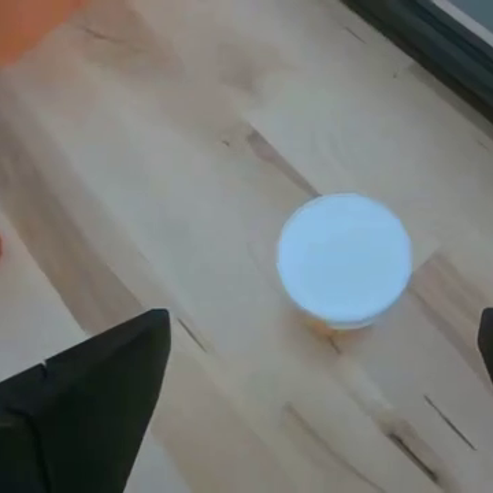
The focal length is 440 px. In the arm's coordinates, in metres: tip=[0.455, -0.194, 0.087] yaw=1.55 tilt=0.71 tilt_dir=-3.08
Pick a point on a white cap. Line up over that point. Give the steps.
White cap: at (344, 258)
Where the gripper would land: (321, 361)
Error right in the picture ≈ 0.007 m
Error up in the picture ≈ 0.027 m
Picture right, in the arm's axes = (cos(yaw), sin(yaw)) = (cos(1.55), sin(1.55)) = (0.021, 1.000)
Picture up, in the arm's axes = (-sin(yaw), cos(yaw)) = (-1.000, 0.021)
Move = error right × picture right + error up × picture up = 0.007 × (0.021, 1.000) + 0.027 × (-1.000, 0.021) = (-0.027, 0.008) m
New position = tip + move = (0.455, -0.194) + (-0.027, 0.008) = (0.428, -0.186) m
Length of the move = √((-0.027)² + 0.008²) = 0.028 m
Lined up before moving (within 0.02 m)? 0.028 ≥ 0.02, so no
